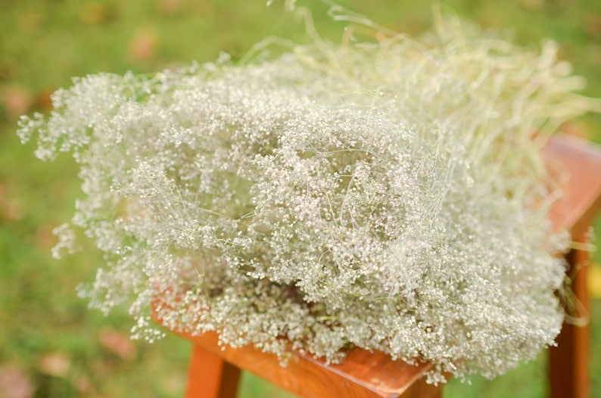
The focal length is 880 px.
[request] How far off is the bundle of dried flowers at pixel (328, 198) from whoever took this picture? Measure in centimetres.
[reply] Approximately 70.9 centimetres.
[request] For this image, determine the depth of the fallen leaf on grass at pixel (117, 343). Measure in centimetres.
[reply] It's roughly 125.3 centimetres from the lens.
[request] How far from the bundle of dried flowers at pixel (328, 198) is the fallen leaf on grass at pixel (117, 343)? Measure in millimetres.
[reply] Around 648 millimetres, point to point.
